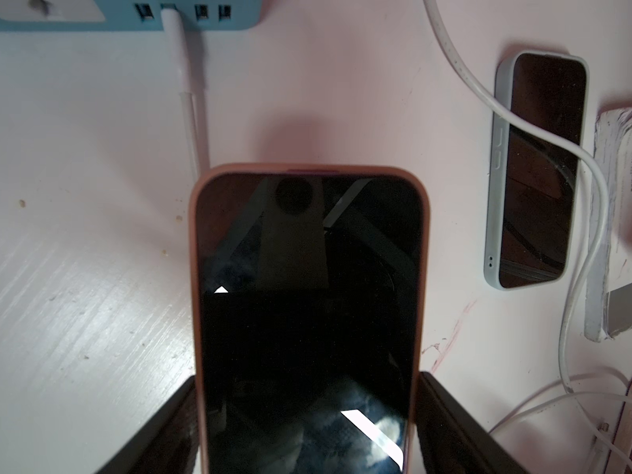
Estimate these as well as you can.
1. Guess how far the surface at <235, 287> is from the lens. I need it in m.
0.08 metres.
2. How far from the camera would you say the surface at <13, 43> is, in m?
0.10 metres.
3. Depth reading at the surface at <182, 270>, in m?
0.13 metres.
4. Give the depth of the surface at <21, 274> relative to the camera. I need it in m.
0.11 metres.
5. Let me know the depth of the surface at <160, 429>. I need it in m.
0.07 metres.
